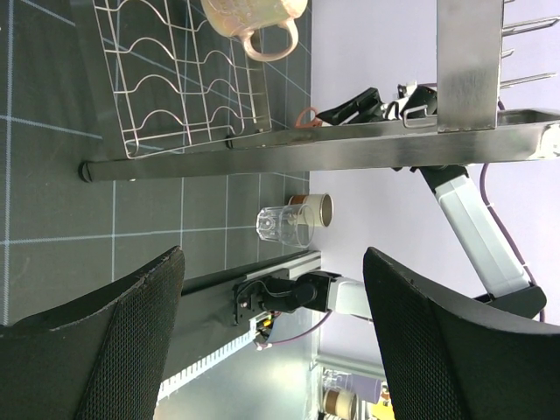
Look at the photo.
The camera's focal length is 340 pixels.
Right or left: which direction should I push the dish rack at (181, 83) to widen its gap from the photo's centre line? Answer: left
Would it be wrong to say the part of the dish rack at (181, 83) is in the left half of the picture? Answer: no
